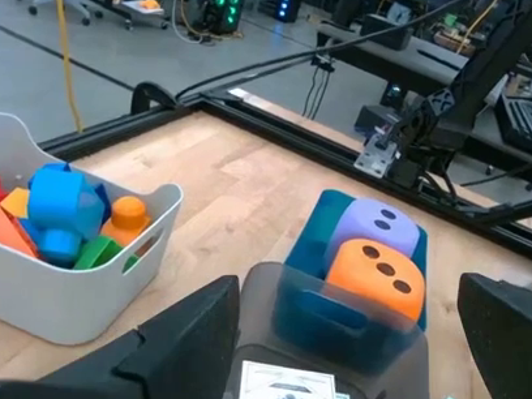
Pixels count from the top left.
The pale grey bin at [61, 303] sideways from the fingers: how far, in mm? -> 169 mm left, roughly.
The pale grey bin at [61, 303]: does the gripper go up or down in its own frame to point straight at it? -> Shift down.
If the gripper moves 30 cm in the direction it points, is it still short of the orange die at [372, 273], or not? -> No.
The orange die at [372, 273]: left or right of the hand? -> Going by the photo, right.
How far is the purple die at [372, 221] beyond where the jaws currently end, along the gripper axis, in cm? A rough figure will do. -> Roughly 30 cm.
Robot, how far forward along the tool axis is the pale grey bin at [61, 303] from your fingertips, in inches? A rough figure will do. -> I'd say 5 in.
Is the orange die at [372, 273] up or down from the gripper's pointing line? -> Shift down.
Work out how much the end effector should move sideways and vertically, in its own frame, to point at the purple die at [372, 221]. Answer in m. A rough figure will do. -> Go 0.05 m right and 0.09 m down.
